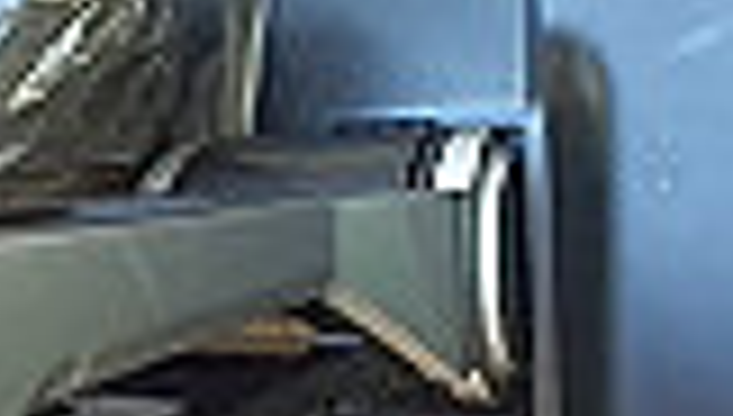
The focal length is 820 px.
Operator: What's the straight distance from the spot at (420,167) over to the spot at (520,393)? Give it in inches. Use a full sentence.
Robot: The estimated distance from the spot at (520,393) to the spot at (420,167) is 4.8 inches.
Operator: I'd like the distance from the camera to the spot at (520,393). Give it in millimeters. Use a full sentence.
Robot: The camera sees the spot at (520,393) at a depth of 390 millimeters.
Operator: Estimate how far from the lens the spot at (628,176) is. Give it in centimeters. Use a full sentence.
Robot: The distance from the camera to the spot at (628,176) is 38.5 centimeters.
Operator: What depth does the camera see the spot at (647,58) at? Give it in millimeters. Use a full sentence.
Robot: The spot at (647,58) appears at a camera distance of 386 millimeters.
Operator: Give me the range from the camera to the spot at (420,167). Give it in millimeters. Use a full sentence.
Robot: The camera sees the spot at (420,167) at a depth of 349 millimeters.
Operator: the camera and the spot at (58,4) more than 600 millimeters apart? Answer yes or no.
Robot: no
